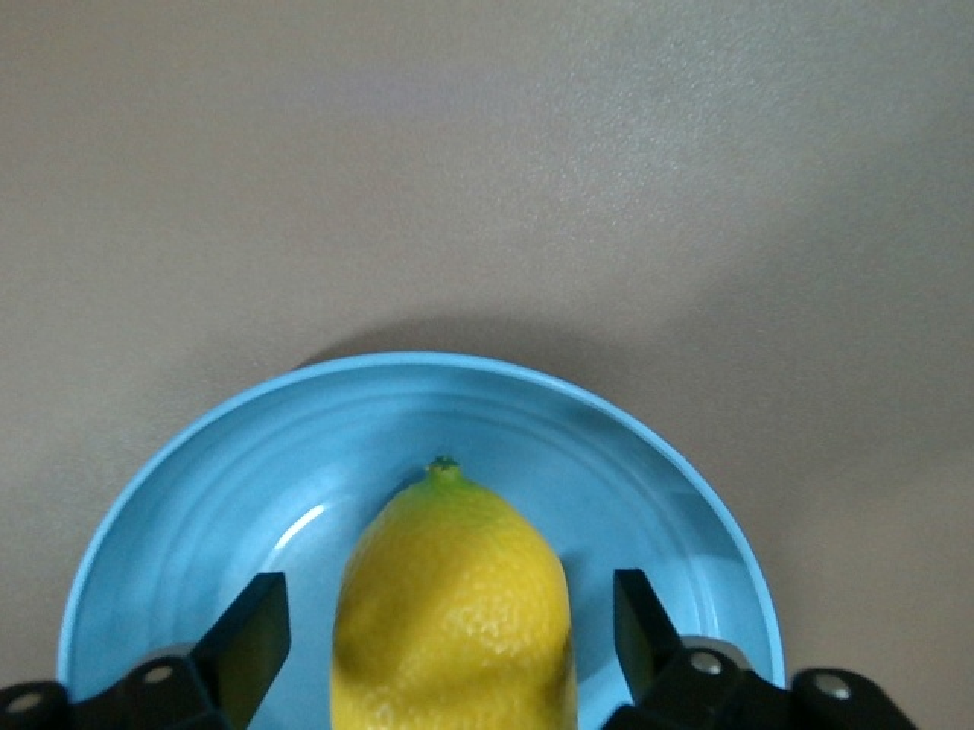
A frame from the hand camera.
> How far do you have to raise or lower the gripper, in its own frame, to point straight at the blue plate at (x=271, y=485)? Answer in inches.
up by 1.0 in
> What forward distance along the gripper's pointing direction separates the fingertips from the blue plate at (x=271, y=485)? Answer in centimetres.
0.7 cm
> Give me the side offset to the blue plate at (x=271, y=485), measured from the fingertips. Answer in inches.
left by 2.0 in
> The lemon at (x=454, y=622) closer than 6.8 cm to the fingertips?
yes
